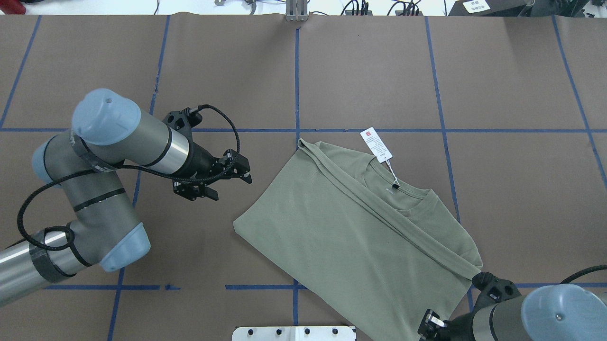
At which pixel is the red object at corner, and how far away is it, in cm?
(9, 7), 112.0 cm
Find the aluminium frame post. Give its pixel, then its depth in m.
(296, 10), 0.991 m
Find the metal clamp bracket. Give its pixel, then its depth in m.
(252, 3), 1.187 m
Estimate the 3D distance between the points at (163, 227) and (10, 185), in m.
0.41
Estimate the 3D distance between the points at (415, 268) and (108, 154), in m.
0.66
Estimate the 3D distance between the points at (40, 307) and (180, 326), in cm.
31.7
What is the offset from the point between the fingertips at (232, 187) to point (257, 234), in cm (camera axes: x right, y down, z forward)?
4.5, 11.1, 6.1
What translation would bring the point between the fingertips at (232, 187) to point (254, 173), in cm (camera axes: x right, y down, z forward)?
2.6, -2.9, 14.3
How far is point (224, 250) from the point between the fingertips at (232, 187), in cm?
17.5
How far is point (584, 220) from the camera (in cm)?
82.2
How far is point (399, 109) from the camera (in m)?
0.93
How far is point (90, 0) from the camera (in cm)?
119.6
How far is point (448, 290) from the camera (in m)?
0.73
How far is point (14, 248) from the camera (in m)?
0.47
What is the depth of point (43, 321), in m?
0.72
